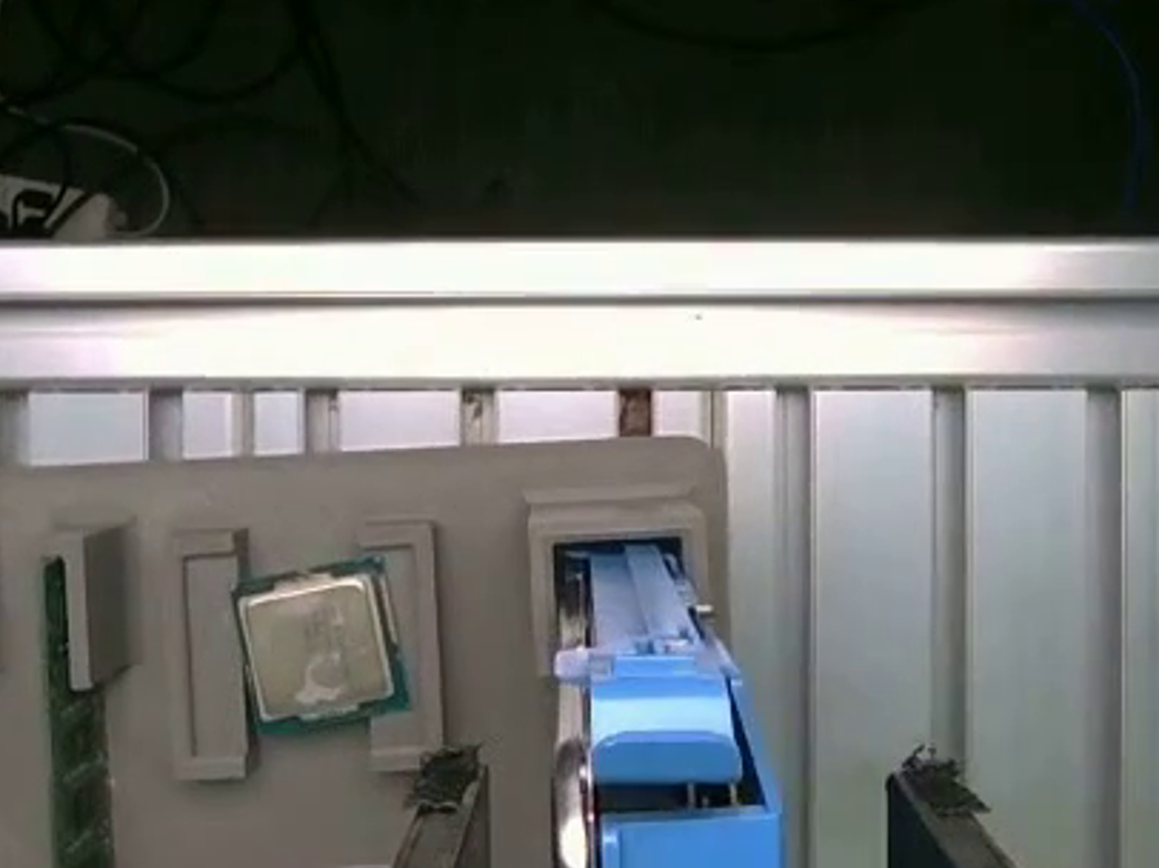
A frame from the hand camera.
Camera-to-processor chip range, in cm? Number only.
26.4
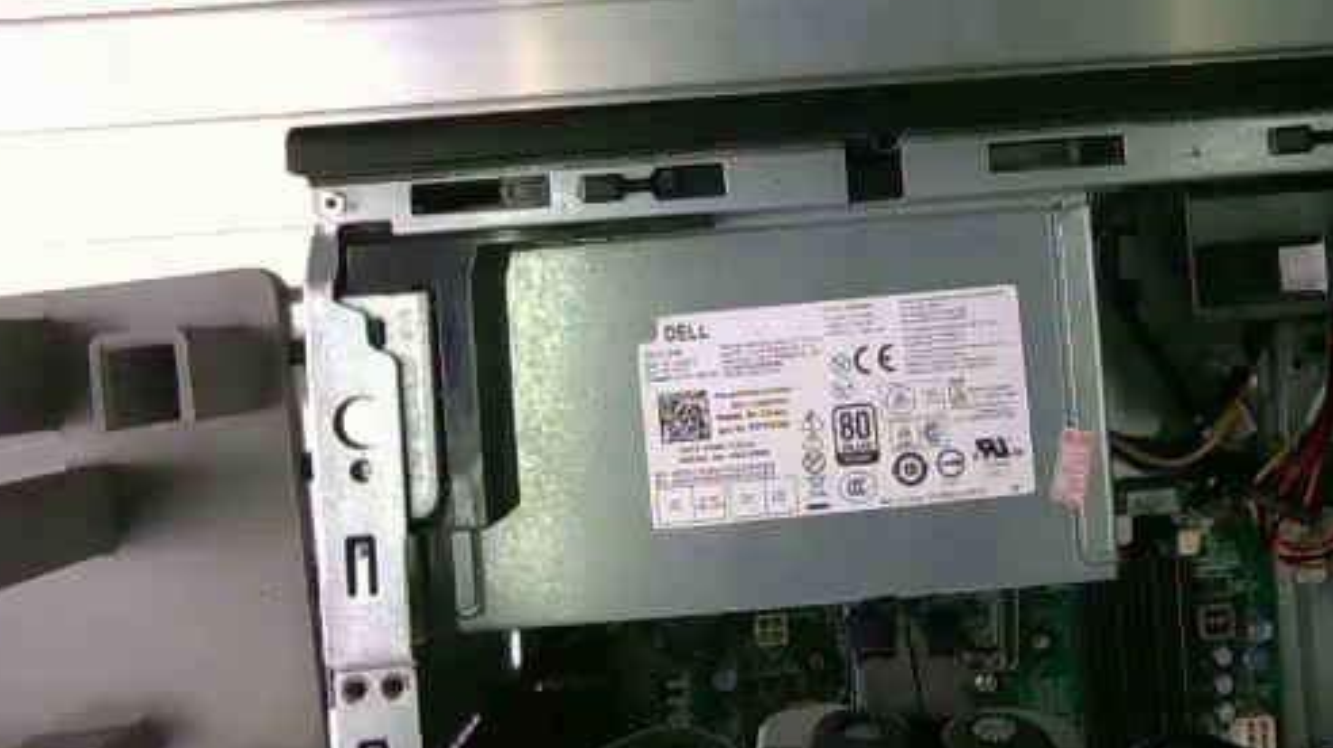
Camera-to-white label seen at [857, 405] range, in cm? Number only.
21.5
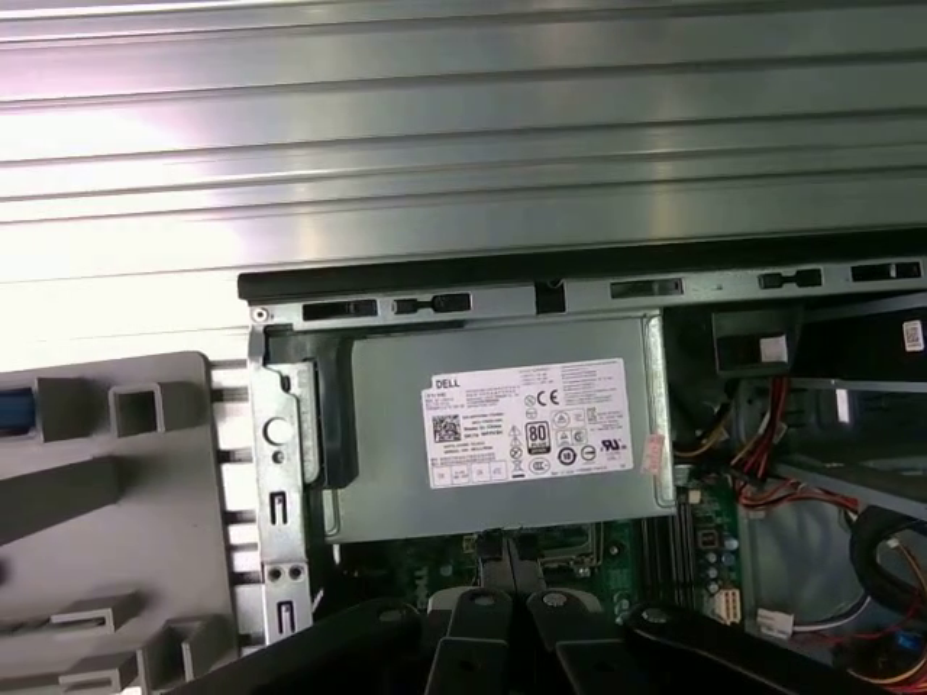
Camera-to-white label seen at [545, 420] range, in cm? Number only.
21.6
